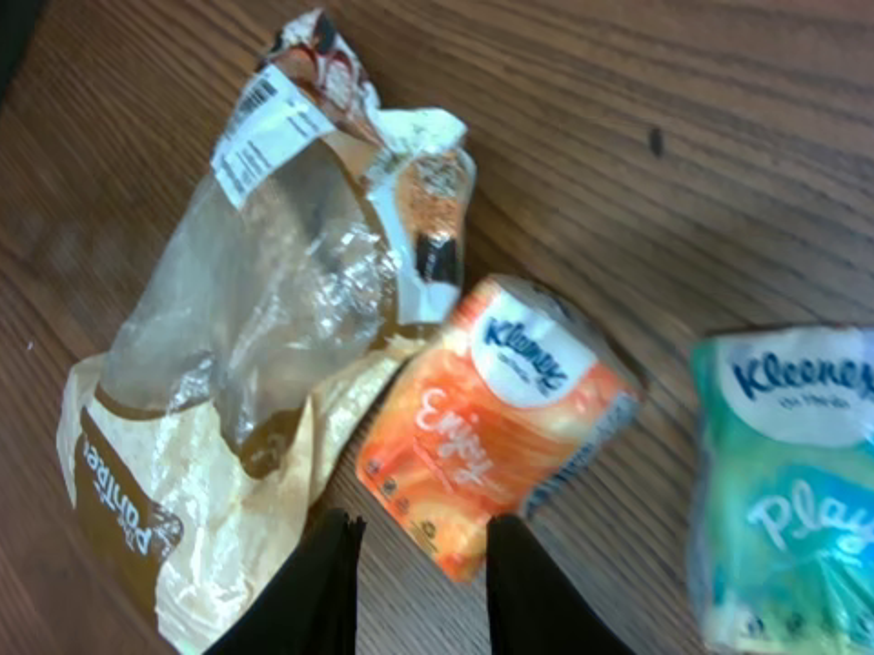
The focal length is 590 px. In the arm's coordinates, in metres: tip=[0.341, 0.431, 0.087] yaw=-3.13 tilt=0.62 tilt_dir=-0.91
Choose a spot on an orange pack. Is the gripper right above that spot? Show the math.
Orange pack: pixel (518, 392)
Where the gripper would land: (533, 471)
Offset right in the picture ≈ -0.005 m
Offset up in the picture ≈ 0.021 m
Picture right, in the arm's axes = (cos(yaw), sin(yaw)) = (cos(-3.13), sin(-3.13)) = (-1.000, -0.012)
Picture up, in the arm's axes = (-sin(yaw), cos(yaw)) = (0.012, -1.000)
Move = offset right · picture right + offset up · picture up = -0.005 · (-1.000, -0.012) + 0.021 · (0.012, -1.000) = (0.005, -0.021) m
Target = tip + move = (0.341, 0.431) + (0.005, -0.021) = (0.346, 0.410) m
Distance to move = √(0.005² + (-0.021)²) = 0.022 m
Lined up (within 0.02 m)? 0.022 ≥ 0.02, so no
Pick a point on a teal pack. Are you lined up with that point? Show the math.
Teal pack: pixel (825, 563)
Where the gripper would land: (533, 471)
Offset right in the picture ≈ 0.064 m
Offset up in the picture ≈ -0.013 m
Picture right, in the arm's axes = (cos(yaw), sin(yaw)) = (cos(-3.13), sin(-3.13)) = (-1.000, -0.012)
Picture up, in the arm's axes = (-sin(yaw), cos(yaw)) = (0.012, -1.000)
Move = offset right · picture right + offset up · picture up = 0.064 · (-1.000, -0.012) + (-0.013) · (0.012, -1.000) = (-0.064, 0.012) m
Target = tip + move = (0.341, 0.431) + (-0.064, 0.012) = (0.277, 0.443) m
Distance to move = √((-0.064)² + 0.012²) = 0.065 m
Lined up (within 0.02 m)? 0.065 ≥ 0.02, so no
